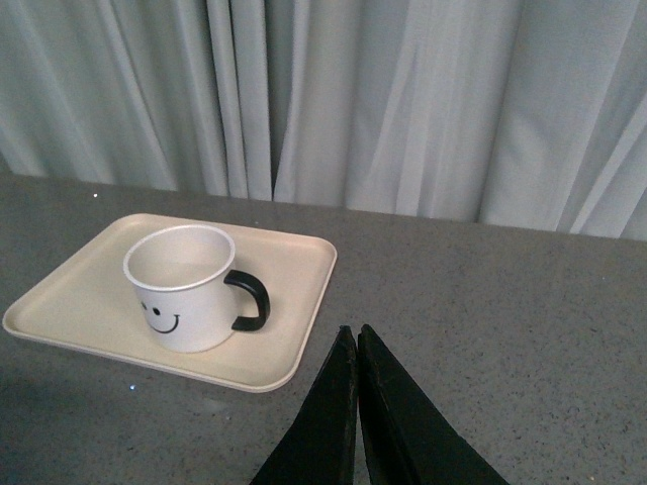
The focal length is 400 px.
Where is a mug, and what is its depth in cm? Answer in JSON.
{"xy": [180, 272], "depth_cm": 39.3}
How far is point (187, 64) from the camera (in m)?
0.502
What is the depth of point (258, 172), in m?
0.578
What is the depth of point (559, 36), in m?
0.399
